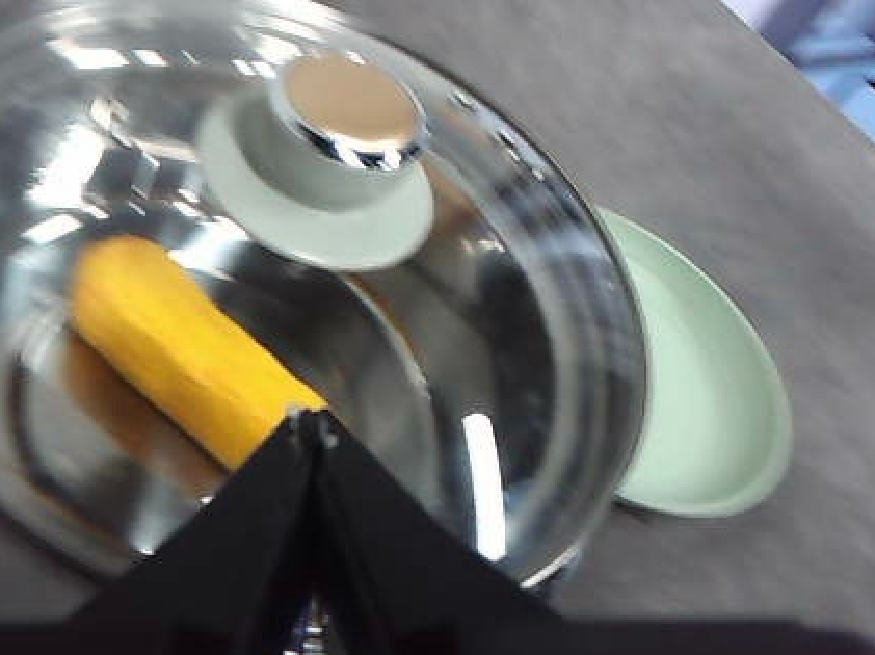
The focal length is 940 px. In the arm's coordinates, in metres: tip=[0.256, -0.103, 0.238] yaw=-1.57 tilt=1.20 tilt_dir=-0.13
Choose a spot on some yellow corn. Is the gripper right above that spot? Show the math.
Yellow corn: at (186, 346)
Going straight down, the gripper lands: below the image
Error right in the image ~ 0.001 m
Error up in the image ~ 0.128 m
Image right, in the arm's axes = (cos(yaw), sin(yaw)) = (cos(-1.57), sin(-1.57)) = (0.001, -1.000)
Image up, in the arm's axes = (-sin(yaw), cos(yaw)) = (1.000, 0.001)
Move = error right * image right + error up * image up = 0.001 * (0.001, -1.000) + 0.128 * (1.000, 0.001) = (0.128, -0.001) m
Target = tip + move = (0.256, -0.103) + (0.128, -0.001) = (0.384, -0.104) m
Distance to move = sqrt(0.128**2 + (-0.001)**2) = 0.128 m
Lined up (within 0.02 m)? 0.128 >= 0.02, so no
